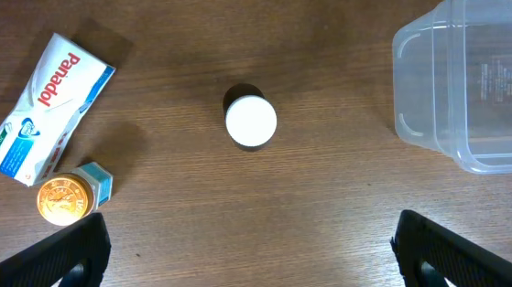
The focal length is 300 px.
For the next grasp on the container located at column 498, row 102, shift left or shift right?
(A) right
(B) left
(A) right
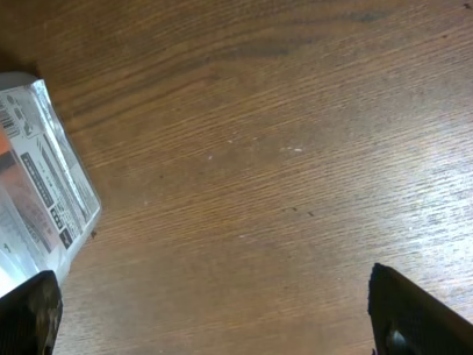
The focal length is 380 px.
For the next grasp on the container located at column 11, row 234, shift left or shift right?
(A) right
(B) left
(B) left
